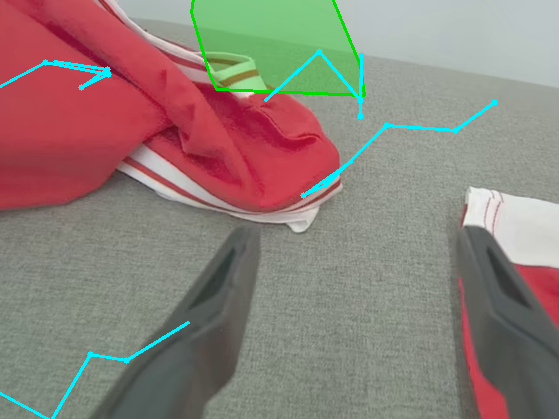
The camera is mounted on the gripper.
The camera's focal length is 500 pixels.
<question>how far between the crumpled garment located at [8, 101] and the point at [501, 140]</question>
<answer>276 mm</answer>
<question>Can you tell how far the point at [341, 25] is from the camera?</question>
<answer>575 mm</answer>
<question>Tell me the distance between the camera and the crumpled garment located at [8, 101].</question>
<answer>217 mm</answer>
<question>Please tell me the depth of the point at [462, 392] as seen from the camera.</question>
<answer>187 mm</answer>
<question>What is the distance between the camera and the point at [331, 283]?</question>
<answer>217 mm</answer>
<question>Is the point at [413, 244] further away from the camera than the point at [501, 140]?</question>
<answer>no</answer>
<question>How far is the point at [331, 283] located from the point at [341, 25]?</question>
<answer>438 mm</answer>
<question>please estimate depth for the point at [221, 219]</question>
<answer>240 mm</answer>
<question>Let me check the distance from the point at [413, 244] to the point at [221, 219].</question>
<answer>92 mm</answer>
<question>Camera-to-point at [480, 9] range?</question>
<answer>543 mm</answer>
